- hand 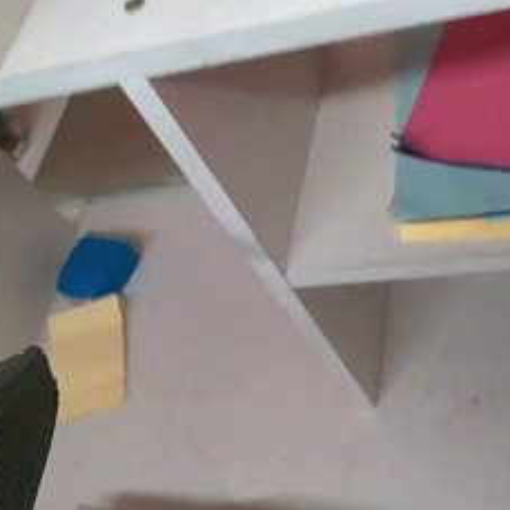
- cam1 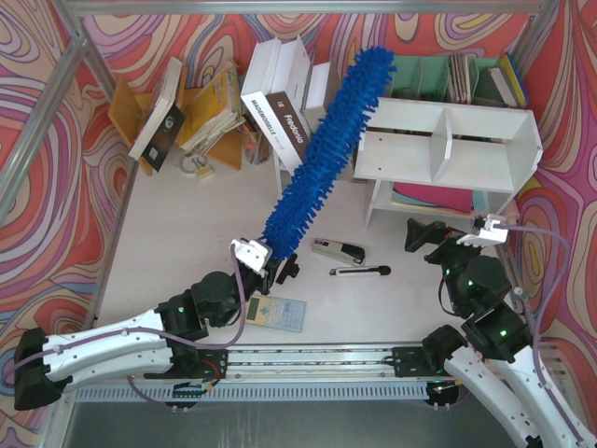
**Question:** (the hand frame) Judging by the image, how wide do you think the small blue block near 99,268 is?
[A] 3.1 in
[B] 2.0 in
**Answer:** [B] 2.0 in

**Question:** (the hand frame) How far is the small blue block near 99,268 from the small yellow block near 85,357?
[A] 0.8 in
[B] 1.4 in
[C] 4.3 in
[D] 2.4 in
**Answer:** [D] 2.4 in

